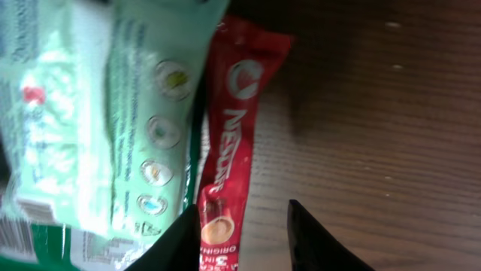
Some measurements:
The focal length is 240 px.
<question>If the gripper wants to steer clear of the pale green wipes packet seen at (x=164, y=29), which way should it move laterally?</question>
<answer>right</answer>
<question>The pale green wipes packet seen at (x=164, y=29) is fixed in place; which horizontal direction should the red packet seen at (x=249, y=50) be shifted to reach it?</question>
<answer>left</answer>
